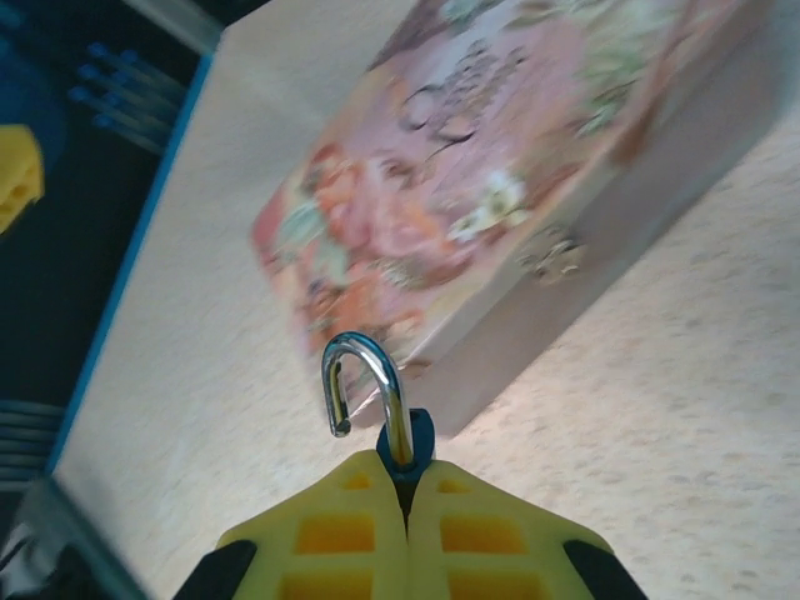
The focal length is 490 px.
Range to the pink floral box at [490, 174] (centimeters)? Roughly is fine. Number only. 21
